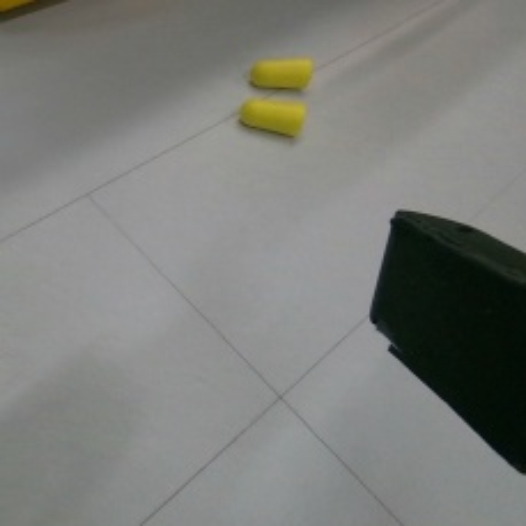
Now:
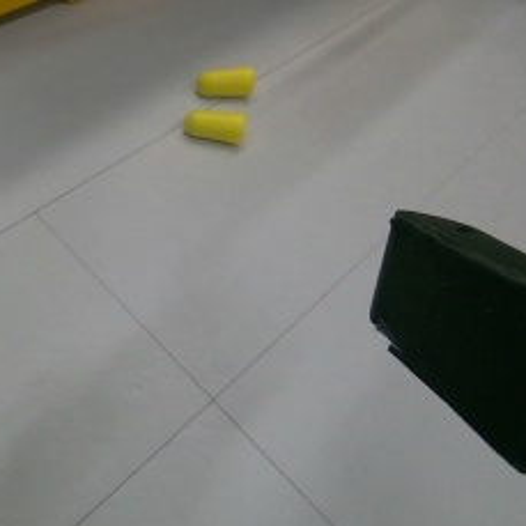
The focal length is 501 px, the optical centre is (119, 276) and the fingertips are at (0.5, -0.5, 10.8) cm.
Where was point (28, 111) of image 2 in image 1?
[78, 93]
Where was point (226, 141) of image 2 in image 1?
[282, 132]
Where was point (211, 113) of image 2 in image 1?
[270, 103]
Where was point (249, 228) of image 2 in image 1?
[309, 220]
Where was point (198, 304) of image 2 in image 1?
[258, 294]
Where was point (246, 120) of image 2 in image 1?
[306, 112]
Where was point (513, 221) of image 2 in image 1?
out of view
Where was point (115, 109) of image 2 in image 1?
[168, 95]
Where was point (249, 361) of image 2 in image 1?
[314, 356]
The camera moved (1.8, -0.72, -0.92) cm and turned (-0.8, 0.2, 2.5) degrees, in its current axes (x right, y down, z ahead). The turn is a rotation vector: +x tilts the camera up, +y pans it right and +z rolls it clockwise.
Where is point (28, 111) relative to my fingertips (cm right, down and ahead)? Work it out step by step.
In image 1: (78, 93)
Lens distortion: small
With the camera's turn undone = (78, 93) rotated by (0.8, -0.2, -2.5) degrees = (68, 87)
Shift in x = 68 - 28 = 40 px
Pixels from centre = 68 - 119 = -51 px
Depth = (focal length × move right - pixels from centre × move ahead) / shift = (501 × 1.8 - (-51) × (-0.92)) / 40 = (901.8 - 46.92) / 40 = 854.88 / 40 = 21.4 cm
Right of the camera = (x - centre x) × depth / focal length = (28 - 119) × 21.4 / 501 = -3.9 cm
Down from the camera = (y - centre y) × depth / focal length = (111 - 276) × 21.4 / 501 = -7.0 cm
From the fingertips = (right, down, depth) - fingertips = (-3.9, -7.0, 21.4) - (0.5, -0.5, 10.8) = (-4.4, -6.5, 10.6) cm
Between the fingers? no
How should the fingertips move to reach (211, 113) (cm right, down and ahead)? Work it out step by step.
In image 1: (270, 103)
Lens distortion: small
With the camera's turn undone = (270, 103) rotated by (0.8, -0.2, -2.5) degrees = (261, 89)
Shift in x = 261 - 211 = 50 px
Pixels from centre = 261 - 119 = 142 px
Depth = (focal length × move right - pixels from centre × move ahead) / shift = (501 × 1.8 - 142 × (-0.92)) / 50 = (901.8 - (-130.64)) / 50 = 1032.44 / 50 = 20.6 cm
Right of the camera = (x - centre x) × depth / focal length = (211 - 119) × 20.6 / 501 = 3.8 cm
Down from the camera = (y - centre y) × depth / focal length = (113 - 276) × 20.6 / 501 = -6.7 cm
From the fingertips = (right, down, depth) - fingertips = (3.8, -6.7, 20.6) - (0.5, -0.5, 10.8) = (3.3, -6.2, 9.8) cm
Between the fingers? no
